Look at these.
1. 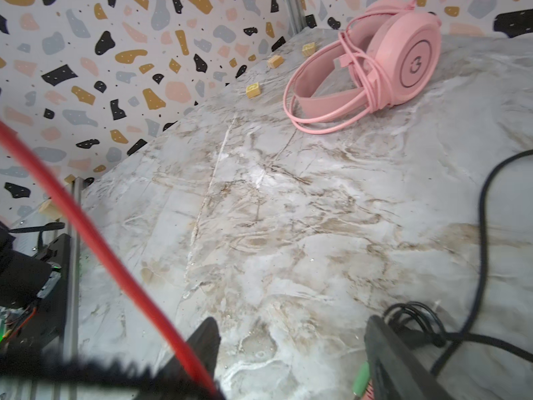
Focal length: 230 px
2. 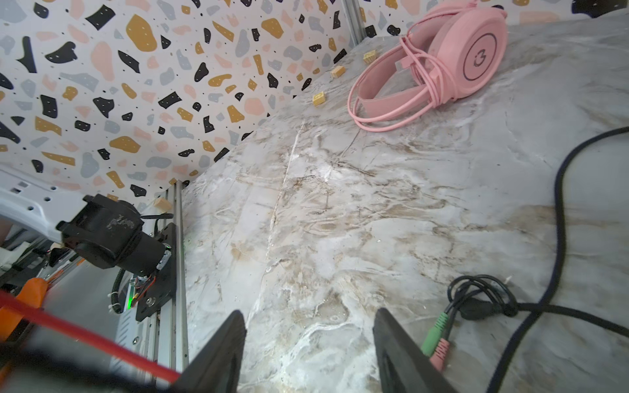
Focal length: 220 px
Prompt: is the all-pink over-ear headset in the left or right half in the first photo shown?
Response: right

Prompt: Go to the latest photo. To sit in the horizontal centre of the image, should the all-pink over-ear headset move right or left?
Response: left

